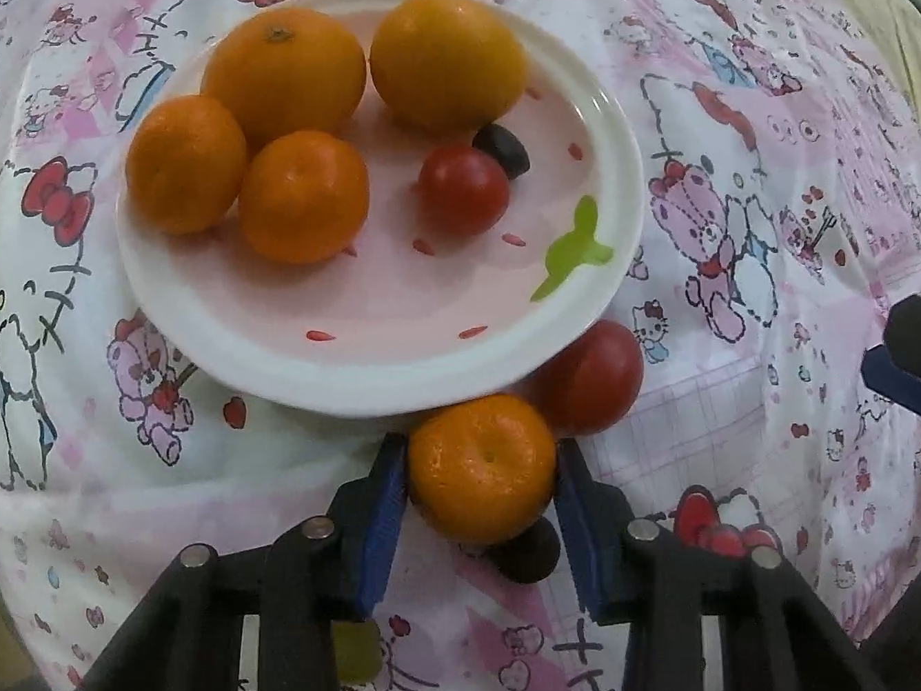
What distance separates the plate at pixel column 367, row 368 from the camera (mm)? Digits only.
118
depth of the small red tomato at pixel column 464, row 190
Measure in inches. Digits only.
5.3
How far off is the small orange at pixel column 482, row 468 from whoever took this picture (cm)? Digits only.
10.2
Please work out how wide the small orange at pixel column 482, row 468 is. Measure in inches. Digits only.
1.6
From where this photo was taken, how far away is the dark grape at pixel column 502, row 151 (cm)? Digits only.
14.7
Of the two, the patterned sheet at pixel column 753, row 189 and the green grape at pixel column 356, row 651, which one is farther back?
patterned sheet
